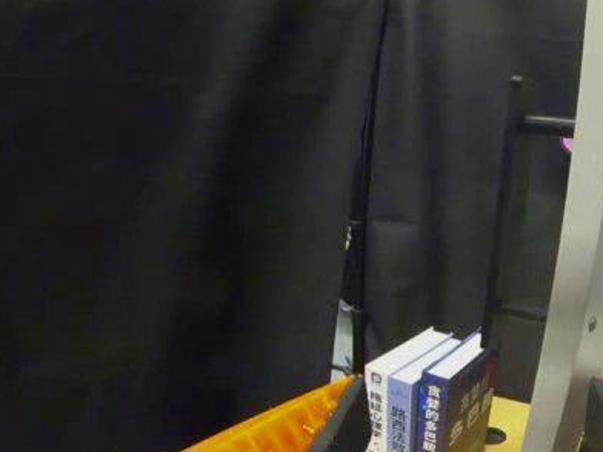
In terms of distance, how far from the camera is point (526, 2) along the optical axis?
589 mm

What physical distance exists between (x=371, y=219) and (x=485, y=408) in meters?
0.38

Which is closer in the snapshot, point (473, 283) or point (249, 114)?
point (249, 114)

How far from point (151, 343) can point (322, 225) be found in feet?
1.01

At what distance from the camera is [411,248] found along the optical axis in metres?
0.78

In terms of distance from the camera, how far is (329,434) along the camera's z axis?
0.12 meters

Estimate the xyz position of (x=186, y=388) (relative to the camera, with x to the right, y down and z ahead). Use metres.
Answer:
(-0.168, 0.240, 0.617)

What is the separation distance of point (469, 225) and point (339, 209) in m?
0.21

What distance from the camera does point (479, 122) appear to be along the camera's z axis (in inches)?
26.83

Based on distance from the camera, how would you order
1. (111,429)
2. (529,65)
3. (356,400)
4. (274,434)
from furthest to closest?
(529,65)
(111,429)
(356,400)
(274,434)

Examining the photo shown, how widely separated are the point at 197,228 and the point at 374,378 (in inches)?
11.58

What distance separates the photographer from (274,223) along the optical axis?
66.8 centimetres

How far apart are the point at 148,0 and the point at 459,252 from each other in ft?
2.00

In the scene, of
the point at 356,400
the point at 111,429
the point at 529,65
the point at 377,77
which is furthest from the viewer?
the point at 377,77

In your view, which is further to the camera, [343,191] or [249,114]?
[343,191]

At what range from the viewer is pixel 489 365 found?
2.088ft

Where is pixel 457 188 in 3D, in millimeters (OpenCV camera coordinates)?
(240, -65, 728)

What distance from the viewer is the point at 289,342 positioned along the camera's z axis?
727 millimetres

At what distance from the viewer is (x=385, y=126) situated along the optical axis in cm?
72.0

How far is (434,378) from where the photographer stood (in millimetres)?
553

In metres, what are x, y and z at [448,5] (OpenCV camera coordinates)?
(0.205, -0.385, 0.658)

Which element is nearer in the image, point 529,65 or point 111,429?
point 111,429

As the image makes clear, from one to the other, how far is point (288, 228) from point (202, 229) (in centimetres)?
14.2
